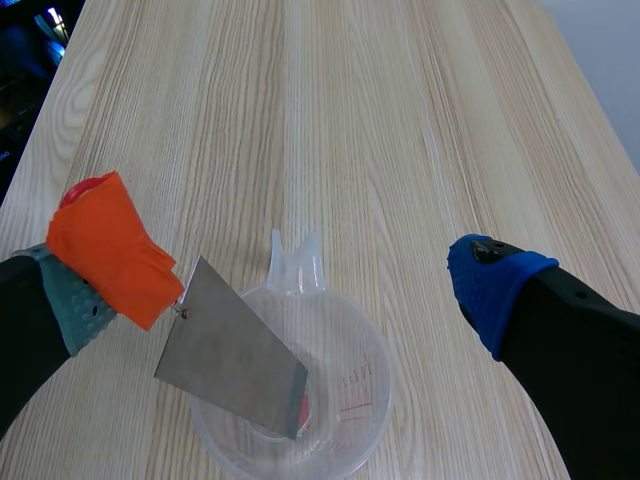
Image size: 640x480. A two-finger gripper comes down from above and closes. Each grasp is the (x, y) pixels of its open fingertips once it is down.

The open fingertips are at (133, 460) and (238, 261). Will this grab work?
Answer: Yes

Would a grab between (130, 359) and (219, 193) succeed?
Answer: No

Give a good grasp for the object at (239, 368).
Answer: [[188, 420], [211, 289]]

